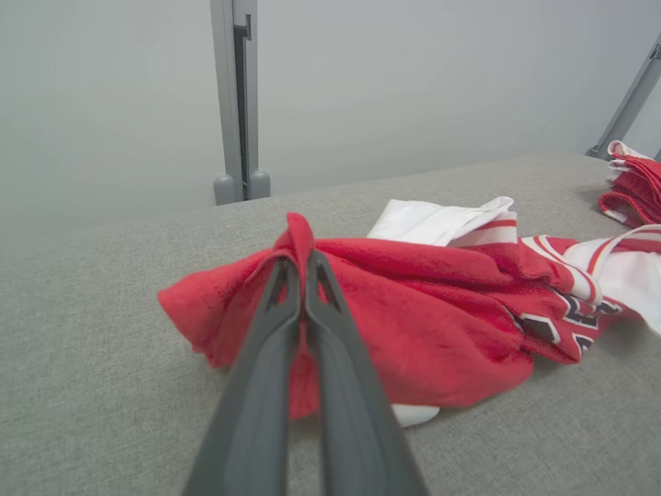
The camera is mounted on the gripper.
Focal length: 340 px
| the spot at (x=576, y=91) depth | 33.2 inches |
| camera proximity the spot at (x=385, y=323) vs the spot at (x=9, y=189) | the spot at (x=385, y=323) |
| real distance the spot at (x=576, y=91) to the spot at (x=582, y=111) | 3.5 inches |
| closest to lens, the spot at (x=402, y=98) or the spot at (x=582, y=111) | the spot at (x=402, y=98) |
